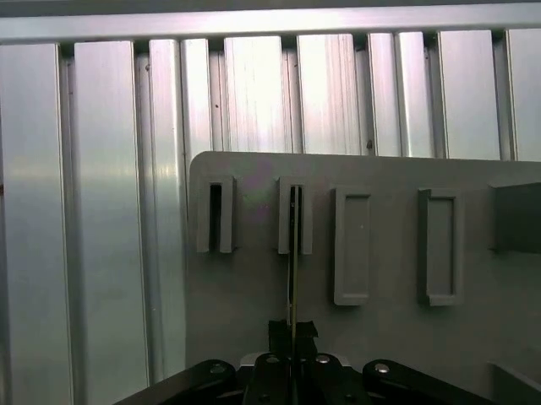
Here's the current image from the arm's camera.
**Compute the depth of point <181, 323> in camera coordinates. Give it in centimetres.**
17.5

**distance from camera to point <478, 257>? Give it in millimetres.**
174

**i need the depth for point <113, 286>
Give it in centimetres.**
17.4

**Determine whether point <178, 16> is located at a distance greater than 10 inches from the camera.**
no

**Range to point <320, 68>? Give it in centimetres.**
18.2

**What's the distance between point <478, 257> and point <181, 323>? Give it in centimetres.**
15.9

